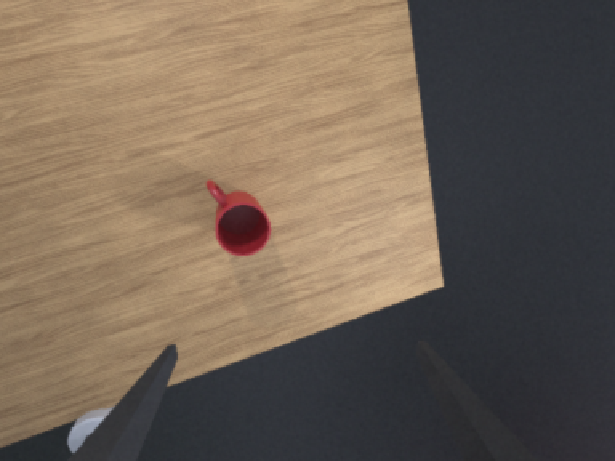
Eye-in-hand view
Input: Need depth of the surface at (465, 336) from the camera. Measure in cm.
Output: In camera coordinates, the surface at (465, 336) has a depth of 174.1 cm.
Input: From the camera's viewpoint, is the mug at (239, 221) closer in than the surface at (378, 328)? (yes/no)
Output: Yes
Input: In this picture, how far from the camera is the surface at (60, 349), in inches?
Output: The camera is separated from the surface at (60, 349) by 18.5 in.
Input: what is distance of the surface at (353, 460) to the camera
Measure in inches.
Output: The camera sees the surface at (353, 460) at a depth of 69.6 in.
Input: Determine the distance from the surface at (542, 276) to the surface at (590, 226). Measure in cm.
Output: In the real scene, the surface at (542, 276) and the surface at (590, 226) are separated by 35.5 cm, point to point.
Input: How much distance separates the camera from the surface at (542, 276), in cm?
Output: From the lens, the surface at (542, 276) is about 176.7 cm away.
